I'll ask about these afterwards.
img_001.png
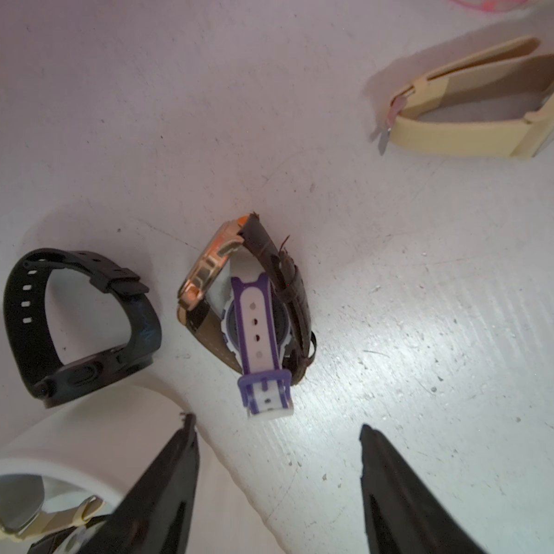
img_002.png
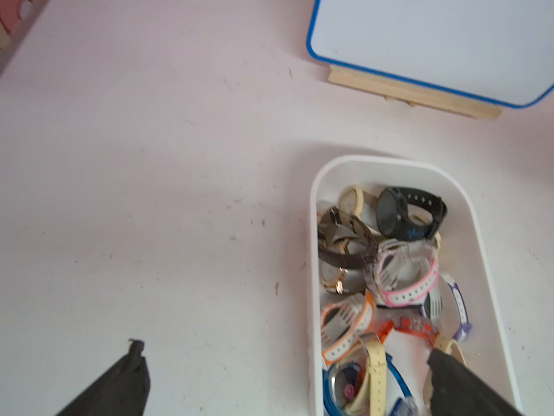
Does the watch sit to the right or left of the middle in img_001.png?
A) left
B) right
A
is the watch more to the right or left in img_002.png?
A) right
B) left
A
